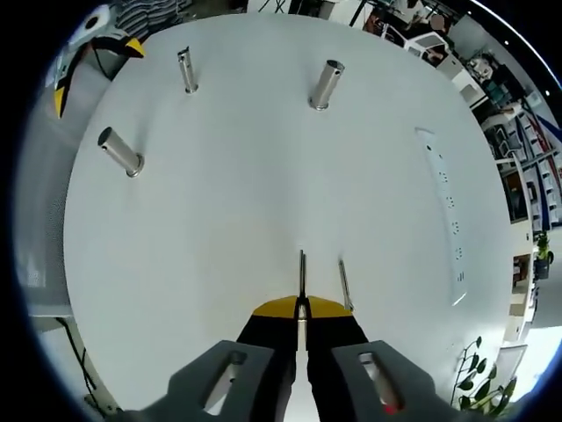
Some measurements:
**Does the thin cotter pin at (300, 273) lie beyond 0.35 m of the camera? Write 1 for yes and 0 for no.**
0

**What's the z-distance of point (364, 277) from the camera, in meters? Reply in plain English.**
The distance from the camera to point (364, 277) is 0.179 m.

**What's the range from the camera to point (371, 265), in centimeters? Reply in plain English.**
The distance between the lens and point (371, 265) is 18.3 cm.

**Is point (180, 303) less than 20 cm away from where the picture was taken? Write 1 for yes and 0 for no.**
1

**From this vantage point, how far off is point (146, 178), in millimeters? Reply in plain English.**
The range from the camera to point (146, 178) is 156 mm.

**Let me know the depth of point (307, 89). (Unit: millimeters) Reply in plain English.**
From where the picture was taken, point (307, 89) is about 219 mm away.

